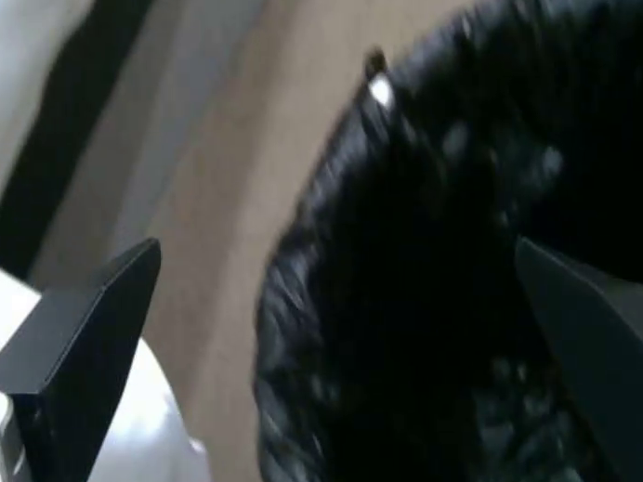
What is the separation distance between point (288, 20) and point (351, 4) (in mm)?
89

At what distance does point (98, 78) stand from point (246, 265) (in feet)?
0.661

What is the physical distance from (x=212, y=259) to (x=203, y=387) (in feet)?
0.348

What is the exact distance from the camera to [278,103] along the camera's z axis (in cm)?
57.5

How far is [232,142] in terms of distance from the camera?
22.58 inches

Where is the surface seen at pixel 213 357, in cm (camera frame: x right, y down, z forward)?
(-11.9, 9.5, 49.1)

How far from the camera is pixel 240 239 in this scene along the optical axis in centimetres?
50.6

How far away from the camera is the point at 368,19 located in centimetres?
60.2

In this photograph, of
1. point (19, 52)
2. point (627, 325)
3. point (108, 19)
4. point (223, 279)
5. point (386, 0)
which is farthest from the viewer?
point (386, 0)

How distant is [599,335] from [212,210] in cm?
47.3

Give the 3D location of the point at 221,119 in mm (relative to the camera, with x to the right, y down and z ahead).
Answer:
(-134, -121, 599)

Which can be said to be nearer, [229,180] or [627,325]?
[627,325]

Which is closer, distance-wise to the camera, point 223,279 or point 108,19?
point 108,19

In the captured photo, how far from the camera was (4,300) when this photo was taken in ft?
0.474

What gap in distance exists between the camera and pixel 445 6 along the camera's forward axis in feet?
1.930

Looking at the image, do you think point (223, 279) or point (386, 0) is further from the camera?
point (386, 0)

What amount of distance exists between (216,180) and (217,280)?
0.105 metres

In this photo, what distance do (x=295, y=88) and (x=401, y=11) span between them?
0.157m

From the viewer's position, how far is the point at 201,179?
56.8 cm

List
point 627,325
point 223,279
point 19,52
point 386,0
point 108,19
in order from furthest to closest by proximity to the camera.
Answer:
point 386,0
point 223,279
point 108,19
point 19,52
point 627,325

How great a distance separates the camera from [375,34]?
58.8cm

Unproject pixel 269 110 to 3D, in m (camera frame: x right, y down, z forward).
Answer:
(-0.068, -0.124, 0.574)

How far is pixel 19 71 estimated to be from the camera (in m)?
0.256
